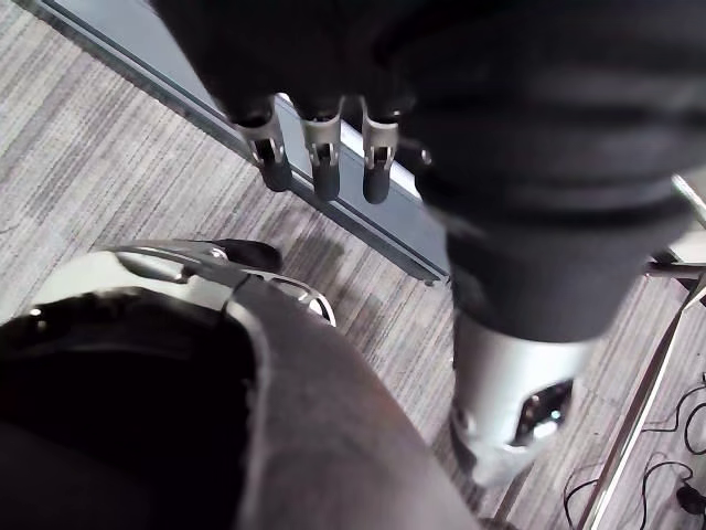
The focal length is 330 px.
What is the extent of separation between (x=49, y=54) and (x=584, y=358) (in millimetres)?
772

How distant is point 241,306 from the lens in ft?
0.379

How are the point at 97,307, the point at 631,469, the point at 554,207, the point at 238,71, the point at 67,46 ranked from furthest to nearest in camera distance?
the point at 631,469, the point at 67,46, the point at 97,307, the point at 238,71, the point at 554,207

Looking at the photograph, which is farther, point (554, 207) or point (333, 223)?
point (333, 223)

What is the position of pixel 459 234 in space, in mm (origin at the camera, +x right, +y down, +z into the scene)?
(21, -9, 72)

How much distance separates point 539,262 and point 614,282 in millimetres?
16

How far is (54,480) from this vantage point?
0.210 feet

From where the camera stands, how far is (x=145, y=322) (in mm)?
114

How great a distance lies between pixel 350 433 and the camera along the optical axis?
0.064 meters

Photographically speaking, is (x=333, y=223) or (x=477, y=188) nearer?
(x=477, y=188)

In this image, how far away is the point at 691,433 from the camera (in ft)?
2.737

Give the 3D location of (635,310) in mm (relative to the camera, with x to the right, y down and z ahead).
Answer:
(633, 84, 778)

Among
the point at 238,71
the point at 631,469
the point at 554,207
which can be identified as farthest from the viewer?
the point at 631,469

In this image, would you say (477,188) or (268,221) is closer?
(477,188)

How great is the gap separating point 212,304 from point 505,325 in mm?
99

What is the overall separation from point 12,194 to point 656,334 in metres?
1.288

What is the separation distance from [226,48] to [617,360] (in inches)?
37.93

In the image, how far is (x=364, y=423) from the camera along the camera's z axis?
69mm

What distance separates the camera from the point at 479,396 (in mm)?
94

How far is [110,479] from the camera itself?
0.224 ft

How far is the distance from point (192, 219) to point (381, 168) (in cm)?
49.5

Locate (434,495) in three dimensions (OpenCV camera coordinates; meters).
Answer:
(0.013, 0.041, 0.063)

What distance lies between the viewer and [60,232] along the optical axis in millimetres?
514
